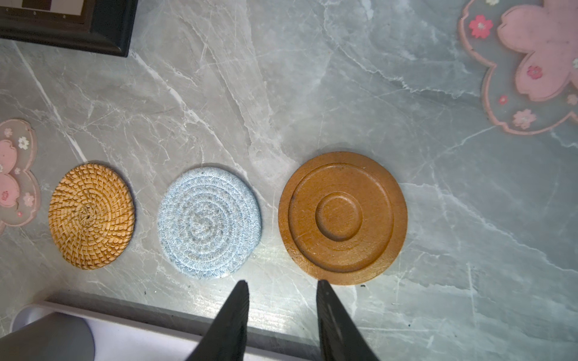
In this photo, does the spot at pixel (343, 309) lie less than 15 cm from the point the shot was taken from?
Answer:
yep
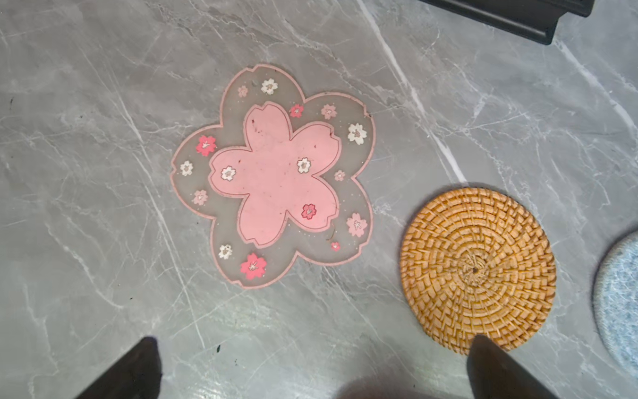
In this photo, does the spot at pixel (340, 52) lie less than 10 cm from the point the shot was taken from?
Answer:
nope
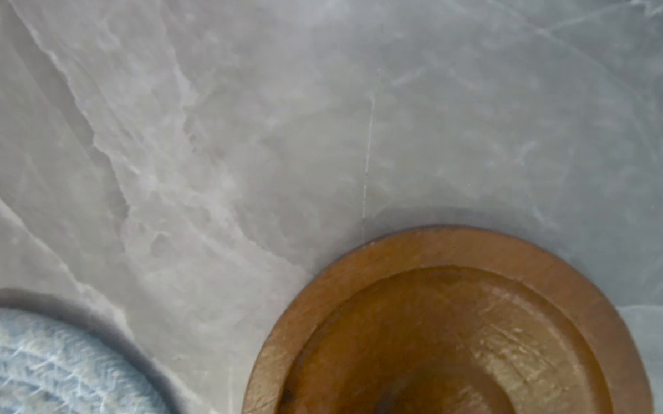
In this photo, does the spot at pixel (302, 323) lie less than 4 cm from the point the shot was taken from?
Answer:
nope
